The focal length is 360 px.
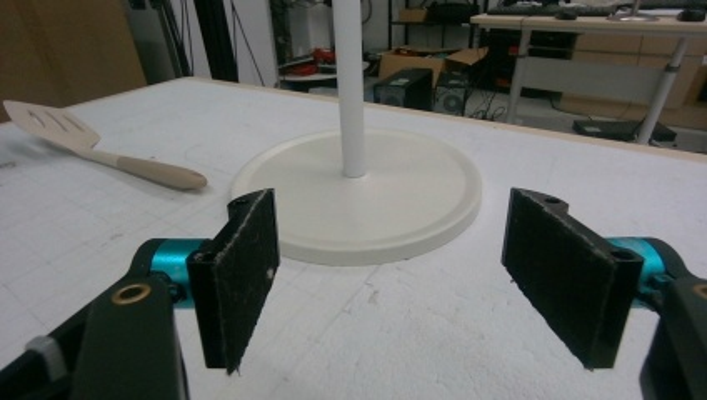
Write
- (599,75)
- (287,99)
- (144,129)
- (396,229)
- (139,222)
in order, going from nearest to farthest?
(396,229), (139,222), (144,129), (287,99), (599,75)

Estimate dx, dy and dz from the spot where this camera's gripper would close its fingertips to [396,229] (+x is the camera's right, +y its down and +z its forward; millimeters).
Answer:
(19, 13, 129)

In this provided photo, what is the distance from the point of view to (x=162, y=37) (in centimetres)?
207.6

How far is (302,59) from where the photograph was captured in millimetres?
3064

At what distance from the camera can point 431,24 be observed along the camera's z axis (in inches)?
118.52

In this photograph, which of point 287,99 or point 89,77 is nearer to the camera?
point 287,99

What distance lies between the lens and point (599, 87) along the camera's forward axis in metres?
1.57

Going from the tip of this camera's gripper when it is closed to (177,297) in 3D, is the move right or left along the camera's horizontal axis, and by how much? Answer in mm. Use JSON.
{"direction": "left", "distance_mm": 44}

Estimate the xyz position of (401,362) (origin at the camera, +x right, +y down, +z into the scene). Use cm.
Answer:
(2.2, 7.7, 17.1)

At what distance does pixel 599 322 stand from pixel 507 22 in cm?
156.7

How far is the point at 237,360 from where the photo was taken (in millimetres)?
74

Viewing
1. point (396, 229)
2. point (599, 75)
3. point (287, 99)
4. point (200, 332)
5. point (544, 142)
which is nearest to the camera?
point (200, 332)

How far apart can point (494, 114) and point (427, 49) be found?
113.6cm

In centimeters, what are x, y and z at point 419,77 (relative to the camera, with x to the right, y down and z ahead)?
(33.7, -62.7, 186.2)

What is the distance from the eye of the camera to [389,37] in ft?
10.95

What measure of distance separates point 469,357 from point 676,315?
127mm

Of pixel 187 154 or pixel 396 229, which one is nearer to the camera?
pixel 396 229

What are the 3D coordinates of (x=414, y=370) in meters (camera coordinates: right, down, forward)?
(0.028, 0.080, 0.167)

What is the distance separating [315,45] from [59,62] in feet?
6.47

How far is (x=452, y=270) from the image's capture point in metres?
0.22

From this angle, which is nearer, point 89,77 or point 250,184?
point 250,184

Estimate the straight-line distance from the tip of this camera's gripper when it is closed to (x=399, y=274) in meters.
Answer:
0.12

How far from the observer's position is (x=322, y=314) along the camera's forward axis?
198 millimetres

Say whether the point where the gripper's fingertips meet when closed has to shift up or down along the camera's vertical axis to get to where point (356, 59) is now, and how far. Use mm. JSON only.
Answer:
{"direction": "up", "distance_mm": 106}

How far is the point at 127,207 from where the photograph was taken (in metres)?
0.30

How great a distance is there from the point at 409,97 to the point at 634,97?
95.2 cm

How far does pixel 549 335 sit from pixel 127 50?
85.09 inches
